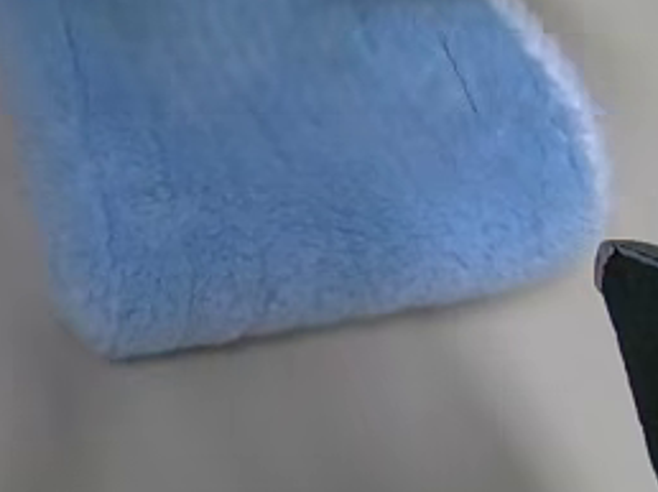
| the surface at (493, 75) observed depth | 234 millimeters |
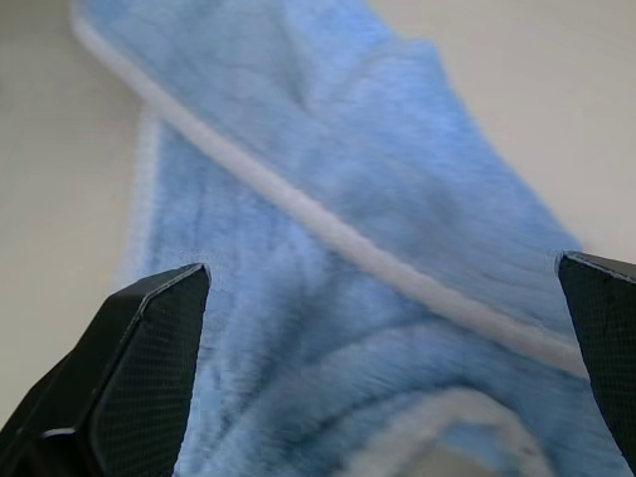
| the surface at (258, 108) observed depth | 195 millimeters |
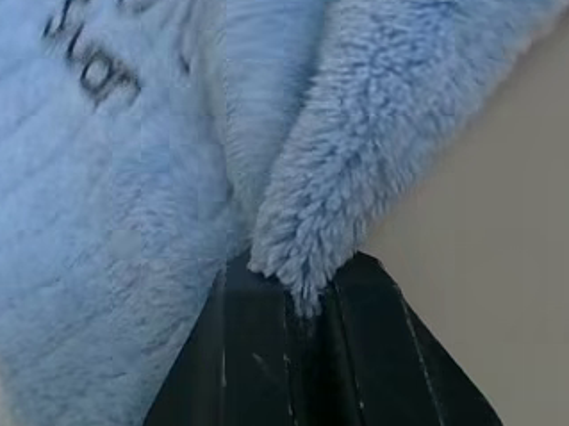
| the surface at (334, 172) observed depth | 82 millimeters |
